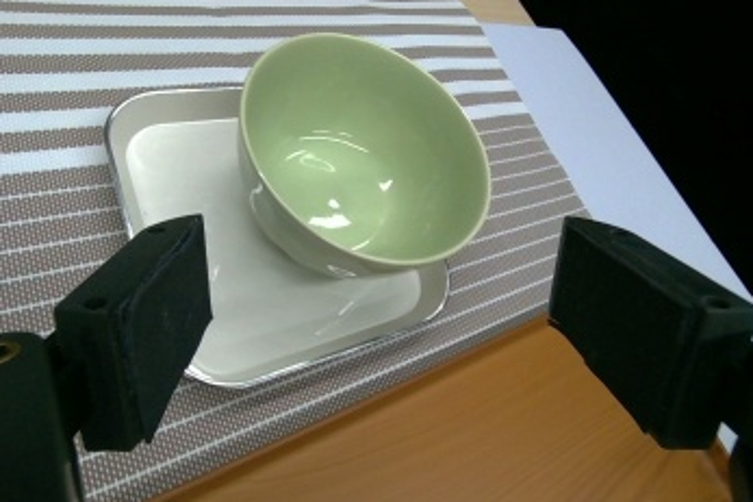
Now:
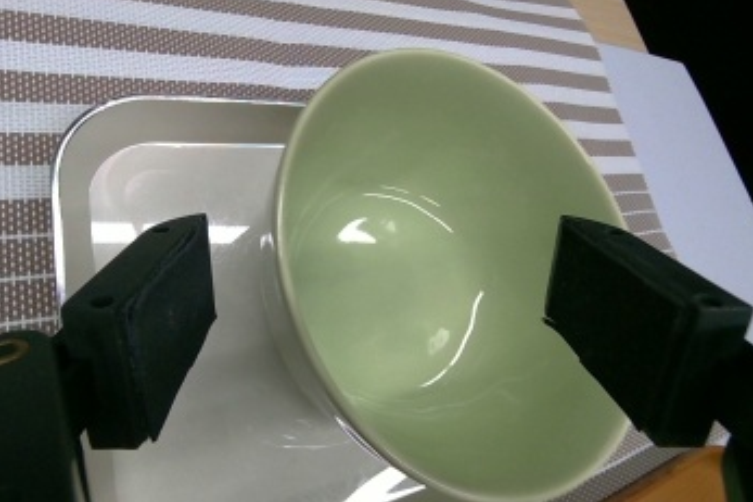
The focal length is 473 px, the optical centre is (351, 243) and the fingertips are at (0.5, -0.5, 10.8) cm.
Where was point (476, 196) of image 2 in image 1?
[387, 133]
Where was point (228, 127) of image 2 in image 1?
[204, 108]
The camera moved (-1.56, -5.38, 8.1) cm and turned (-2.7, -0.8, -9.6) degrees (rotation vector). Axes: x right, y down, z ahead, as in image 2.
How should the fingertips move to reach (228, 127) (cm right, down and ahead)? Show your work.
Same point in image 1: (204, 108)
Lens distortion: small
Without the rotation = (204, 108) rotated by (2.7, 0.8, 9.6) degrees = (236, 62)
Shift in y = 62 - 127 = -65 px
Pixels from centre = 62 - 243 = -181 px
Depth = (focal length · move down - pixels from centre · move ahead) / shift = (473 · (-5.38) - (-181) · 8.1) / (-65) = (-2544.74 - (-1466.1)) / (-65) = -1078.64 / (-65) = 16.6 cm
Right of the camera = (x - centre x) · depth / focal length = (228 - 351) · 16.6 / 473 = -4.3 cm
Down from the camera = (y - centre y) · depth / focal length = (127 - 243) · 16.6 / 473 = -4.1 cm
Offset = (right, down, depth) - fingertips = (-4.3, -4.1, 16.6) - (0.5, -0.5, 10.8) = (-4.8, -3.6, 5.8) cm
Would closing now pinch that exact spot? no
